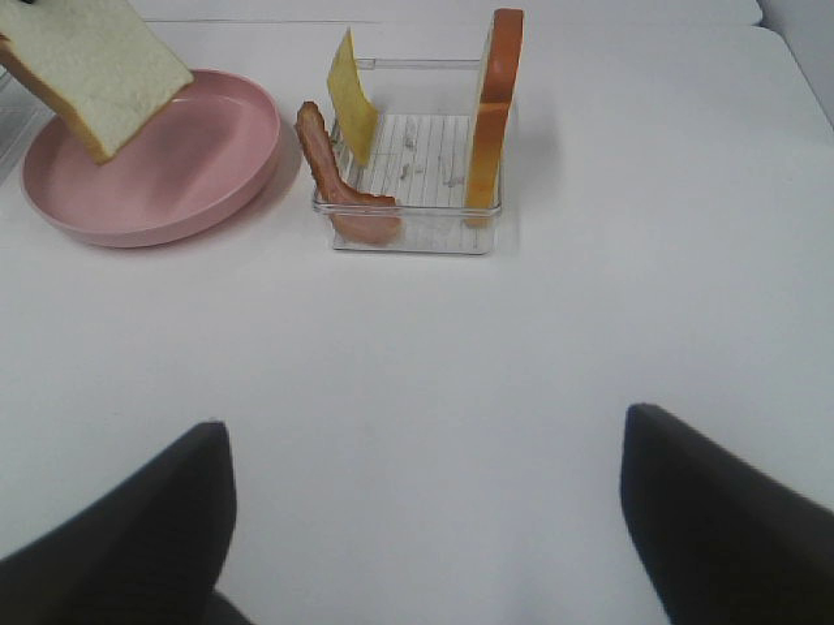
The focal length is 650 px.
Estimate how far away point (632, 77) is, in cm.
61.6
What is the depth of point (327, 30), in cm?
69.0
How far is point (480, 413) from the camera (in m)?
0.39
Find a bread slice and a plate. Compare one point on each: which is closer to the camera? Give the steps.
Bread slice: at (85, 55), depth ~ 44.3 cm
Plate: at (203, 156), depth ~ 55.3 cm
Comparison: 44.3 < 55.3
Closer to the camera: bread slice
